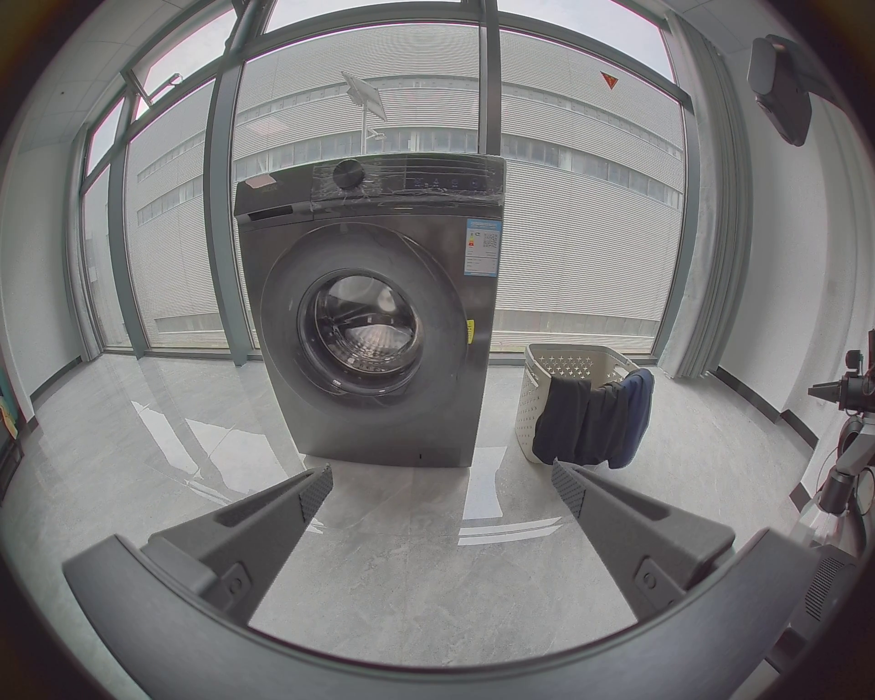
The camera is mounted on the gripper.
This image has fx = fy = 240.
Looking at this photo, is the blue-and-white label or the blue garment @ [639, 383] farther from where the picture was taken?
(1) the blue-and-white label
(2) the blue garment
(2) the blue garment
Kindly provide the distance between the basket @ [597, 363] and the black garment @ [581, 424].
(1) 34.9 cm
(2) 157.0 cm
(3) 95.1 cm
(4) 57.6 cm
(1) 34.9 cm
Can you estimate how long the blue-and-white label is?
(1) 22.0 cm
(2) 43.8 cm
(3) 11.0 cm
(3) 11.0 cm
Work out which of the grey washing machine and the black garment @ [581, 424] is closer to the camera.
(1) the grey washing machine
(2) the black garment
(1) the grey washing machine
